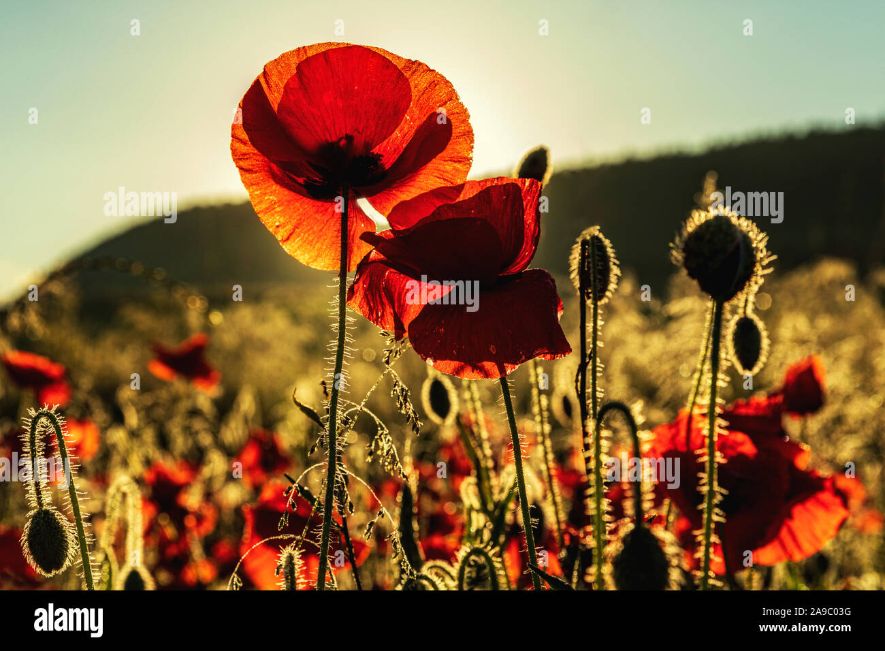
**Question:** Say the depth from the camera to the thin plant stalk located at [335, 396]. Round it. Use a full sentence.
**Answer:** The thin plant stalk located at [335, 396] lies at roughly 27 centimeters from the camera.

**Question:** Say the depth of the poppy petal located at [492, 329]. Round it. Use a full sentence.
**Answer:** The poppy petal located at [492, 329] lies at roughly 29 centimeters from the camera.

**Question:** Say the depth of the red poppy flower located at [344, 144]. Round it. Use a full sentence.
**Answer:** The red poppy flower located at [344, 144] lies at roughly 32 centimeters from the camera.

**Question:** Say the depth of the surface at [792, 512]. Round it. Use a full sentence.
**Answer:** The surface at [792, 512] lies at roughly 40 centimeters from the camera.

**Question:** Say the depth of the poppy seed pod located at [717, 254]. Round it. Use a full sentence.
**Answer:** The poppy seed pod located at [717, 254] lies at roughly 32 centimeters from the camera.

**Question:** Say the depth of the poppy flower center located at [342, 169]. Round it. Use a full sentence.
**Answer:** The poppy flower center located at [342, 169] lies at roughly 32 centimeters from the camera.

